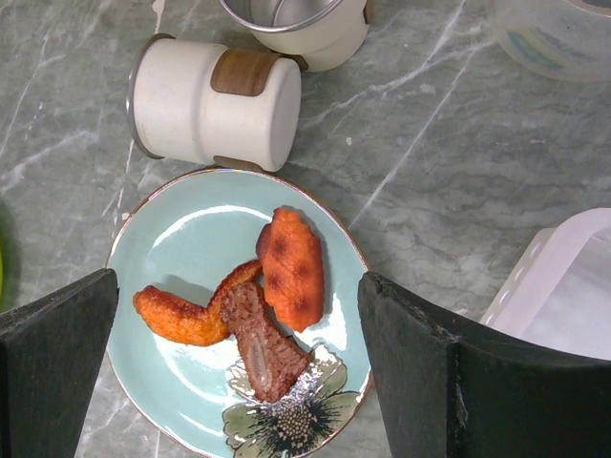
Query: After a pan to centre the white cup at <213, 94> that stops halfway, on which side of centre does the white cup at <213, 94> remain, right or left?
Result: left
Query: If I flick the white cup at <213, 94> sideways toward whichever left-or-right border of the image is closest, does it go left or right?
Result: left
